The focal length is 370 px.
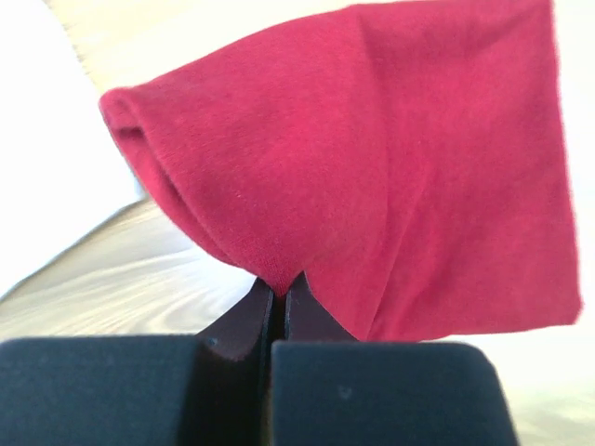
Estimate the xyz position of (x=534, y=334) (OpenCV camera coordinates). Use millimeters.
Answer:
(165, 75, 254)

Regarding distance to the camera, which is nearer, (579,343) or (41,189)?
(579,343)

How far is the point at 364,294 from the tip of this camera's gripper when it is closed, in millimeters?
80

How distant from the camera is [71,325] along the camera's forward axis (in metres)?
0.320

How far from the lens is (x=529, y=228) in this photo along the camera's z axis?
237 mm

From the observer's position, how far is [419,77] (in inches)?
8.89

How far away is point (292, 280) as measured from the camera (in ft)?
0.403

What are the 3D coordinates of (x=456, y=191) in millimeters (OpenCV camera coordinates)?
(102, -23, 238)

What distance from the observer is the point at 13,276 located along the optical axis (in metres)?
0.296

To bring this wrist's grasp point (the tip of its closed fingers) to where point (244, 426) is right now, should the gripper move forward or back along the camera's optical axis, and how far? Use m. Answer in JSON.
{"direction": "back", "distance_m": 0.087}

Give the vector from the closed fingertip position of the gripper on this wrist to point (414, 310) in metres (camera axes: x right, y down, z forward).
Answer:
(0.083, 0.037, 0.096)

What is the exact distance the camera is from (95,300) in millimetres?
313

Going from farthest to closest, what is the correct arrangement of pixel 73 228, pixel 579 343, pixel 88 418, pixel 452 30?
pixel 73 228 → pixel 579 343 → pixel 452 30 → pixel 88 418

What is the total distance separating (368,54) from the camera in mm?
218

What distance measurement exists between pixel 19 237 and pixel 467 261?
335 millimetres

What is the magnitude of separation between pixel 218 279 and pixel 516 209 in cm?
22.1

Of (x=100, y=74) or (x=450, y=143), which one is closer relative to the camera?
(x=450, y=143)

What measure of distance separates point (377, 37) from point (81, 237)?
0.263 metres

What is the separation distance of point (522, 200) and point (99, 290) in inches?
13.19

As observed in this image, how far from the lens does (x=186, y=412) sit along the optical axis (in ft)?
0.117

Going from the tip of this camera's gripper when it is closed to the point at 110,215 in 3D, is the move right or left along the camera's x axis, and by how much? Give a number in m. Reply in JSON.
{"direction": "left", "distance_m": 0.140}

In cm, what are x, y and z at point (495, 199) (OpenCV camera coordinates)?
(12.9, -1.9, 23.7)

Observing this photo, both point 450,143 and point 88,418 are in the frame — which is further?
point 450,143

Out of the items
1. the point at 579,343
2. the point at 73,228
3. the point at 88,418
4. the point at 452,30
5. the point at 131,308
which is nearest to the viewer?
the point at 88,418

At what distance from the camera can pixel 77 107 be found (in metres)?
0.279

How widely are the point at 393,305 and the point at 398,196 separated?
72 mm

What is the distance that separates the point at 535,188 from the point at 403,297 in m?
0.112
